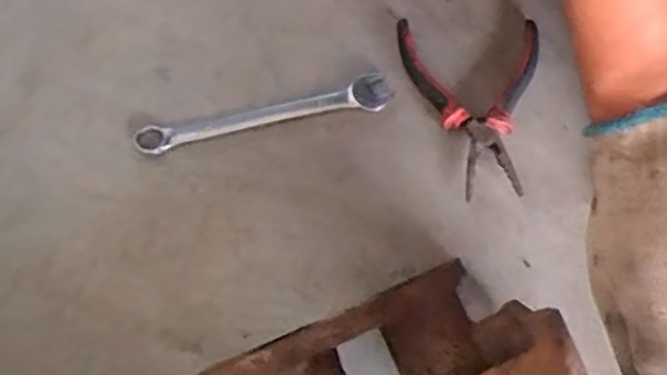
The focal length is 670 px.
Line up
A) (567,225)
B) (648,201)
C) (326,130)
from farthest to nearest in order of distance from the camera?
(326,130)
(567,225)
(648,201)

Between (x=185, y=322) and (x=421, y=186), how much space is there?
0.585ft

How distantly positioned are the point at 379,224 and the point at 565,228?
0.127 meters

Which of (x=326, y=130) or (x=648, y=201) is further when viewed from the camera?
(x=326, y=130)

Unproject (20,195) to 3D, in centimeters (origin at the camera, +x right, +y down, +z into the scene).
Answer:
(-21.6, 0.4, 50.8)

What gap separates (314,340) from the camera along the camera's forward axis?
0.366m

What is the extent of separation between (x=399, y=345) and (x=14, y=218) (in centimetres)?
29.5

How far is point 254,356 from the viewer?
1.224ft

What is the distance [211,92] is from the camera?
517 millimetres

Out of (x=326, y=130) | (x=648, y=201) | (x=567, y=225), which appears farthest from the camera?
(x=326, y=130)

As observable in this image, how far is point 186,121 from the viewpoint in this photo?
509mm

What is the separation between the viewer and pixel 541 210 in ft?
1.464

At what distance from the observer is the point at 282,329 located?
1.462 feet

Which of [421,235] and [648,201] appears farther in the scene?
[421,235]

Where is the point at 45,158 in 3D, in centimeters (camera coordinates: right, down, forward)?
(-20.5, -2.2, 51.9)

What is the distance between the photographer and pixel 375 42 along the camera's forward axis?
1.691 feet

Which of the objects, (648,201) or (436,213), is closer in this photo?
(648,201)

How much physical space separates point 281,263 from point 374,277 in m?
0.064

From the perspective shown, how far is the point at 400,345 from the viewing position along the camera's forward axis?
0.376m

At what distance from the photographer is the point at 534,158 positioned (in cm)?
46.5

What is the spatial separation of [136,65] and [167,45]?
28 millimetres

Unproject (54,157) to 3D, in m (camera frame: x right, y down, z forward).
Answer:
(-0.199, -0.023, 0.520)

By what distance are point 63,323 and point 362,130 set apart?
0.234 m
